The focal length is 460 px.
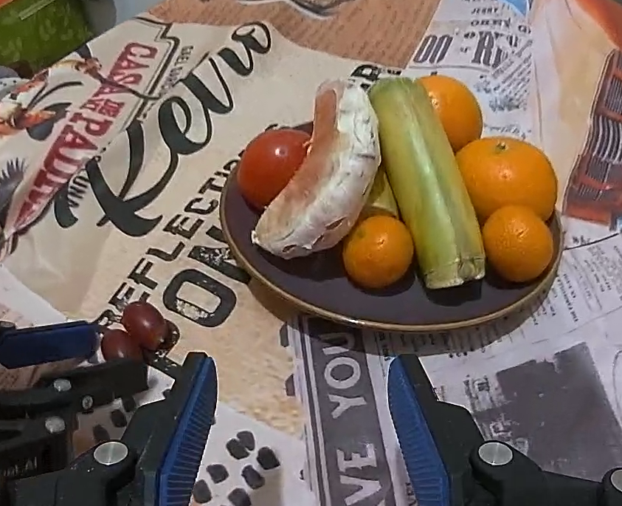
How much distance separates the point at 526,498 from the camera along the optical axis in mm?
63

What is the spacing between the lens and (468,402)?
18.2 centimetres

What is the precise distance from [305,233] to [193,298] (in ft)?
0.252

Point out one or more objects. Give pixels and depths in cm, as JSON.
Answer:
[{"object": "pomelo segment", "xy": [327, 188], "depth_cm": 19.8}, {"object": "green stalk", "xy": [427, 188], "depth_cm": 20.4}, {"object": "tomato", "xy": [272, 166], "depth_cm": 23.4}, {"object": "dark plate", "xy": [283, 277], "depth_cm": 21.0}, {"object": "grapes", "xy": [136, 330], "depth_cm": 21.2}]

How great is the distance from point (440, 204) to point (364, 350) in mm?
74

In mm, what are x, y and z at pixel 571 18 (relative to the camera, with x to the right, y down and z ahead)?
(277, -247, 378)

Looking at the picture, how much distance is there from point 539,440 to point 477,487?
0.123m

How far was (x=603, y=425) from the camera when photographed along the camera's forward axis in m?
0.163

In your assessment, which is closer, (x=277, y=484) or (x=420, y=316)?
(x=277, y=484)

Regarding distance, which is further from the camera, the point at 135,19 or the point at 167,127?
the point at 135,19

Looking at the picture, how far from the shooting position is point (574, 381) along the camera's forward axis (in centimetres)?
18.1

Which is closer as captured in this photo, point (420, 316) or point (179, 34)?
point (420, 316)

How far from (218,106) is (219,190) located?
11.1 centimetres

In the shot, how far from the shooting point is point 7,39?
3.486 feet

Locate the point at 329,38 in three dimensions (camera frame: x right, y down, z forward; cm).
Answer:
(2.0, -21.6, 42.6)

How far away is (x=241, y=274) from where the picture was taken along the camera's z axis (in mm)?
244

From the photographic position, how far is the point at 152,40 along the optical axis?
1.438 feet

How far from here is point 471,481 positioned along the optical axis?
7.2cm
